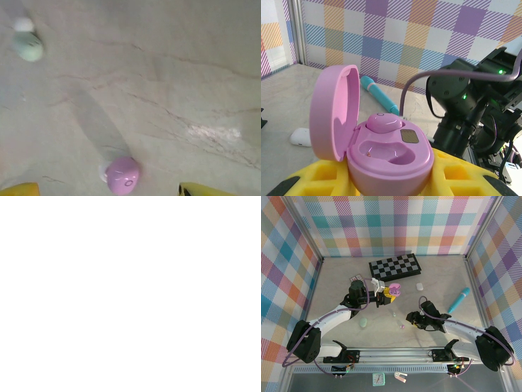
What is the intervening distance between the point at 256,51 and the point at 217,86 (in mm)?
18

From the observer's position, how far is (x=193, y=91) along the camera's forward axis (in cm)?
11.1

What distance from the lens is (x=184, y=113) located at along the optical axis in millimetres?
117

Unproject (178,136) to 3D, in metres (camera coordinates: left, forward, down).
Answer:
(-0.020, 0.123, 0.016)

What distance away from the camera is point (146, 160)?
0.141 meters

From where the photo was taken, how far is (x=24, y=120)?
0.218 metres

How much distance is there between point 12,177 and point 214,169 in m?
0.234

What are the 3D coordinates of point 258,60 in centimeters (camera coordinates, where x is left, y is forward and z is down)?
(-4.1, 9.2, -1.2)

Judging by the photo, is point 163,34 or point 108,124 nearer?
point 163,34

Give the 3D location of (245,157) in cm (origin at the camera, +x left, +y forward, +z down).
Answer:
(-4.2, 10.7, 2.2)

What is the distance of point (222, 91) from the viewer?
103mm

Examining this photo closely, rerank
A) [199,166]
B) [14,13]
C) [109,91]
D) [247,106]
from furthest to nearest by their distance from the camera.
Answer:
[14,13]
[109,91]
[199,166]
[247,106]

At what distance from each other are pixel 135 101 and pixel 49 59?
6.8cm

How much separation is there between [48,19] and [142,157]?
0.303ft

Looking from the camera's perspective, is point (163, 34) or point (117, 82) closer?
point (163, 34)

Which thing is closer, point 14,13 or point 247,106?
point 247,106

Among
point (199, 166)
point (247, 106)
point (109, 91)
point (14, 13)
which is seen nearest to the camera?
point (247, 106)

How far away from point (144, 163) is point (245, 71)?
7.0 centimetres

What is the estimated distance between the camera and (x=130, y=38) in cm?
12.2

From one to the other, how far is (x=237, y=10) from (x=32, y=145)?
0.188 m

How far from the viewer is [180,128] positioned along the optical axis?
121mm

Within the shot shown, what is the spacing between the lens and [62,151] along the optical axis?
0.194 m

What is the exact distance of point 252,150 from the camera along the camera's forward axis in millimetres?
104
